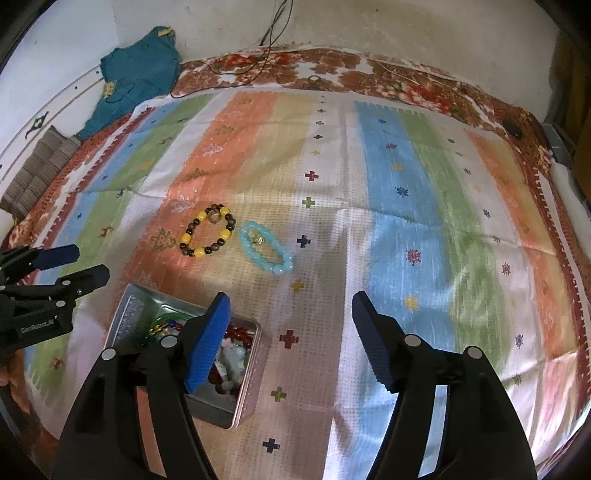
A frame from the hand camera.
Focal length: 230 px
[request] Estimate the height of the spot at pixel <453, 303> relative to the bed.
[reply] 0 cm
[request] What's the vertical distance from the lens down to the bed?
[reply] 23 cm
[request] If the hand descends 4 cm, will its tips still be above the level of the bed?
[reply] yes
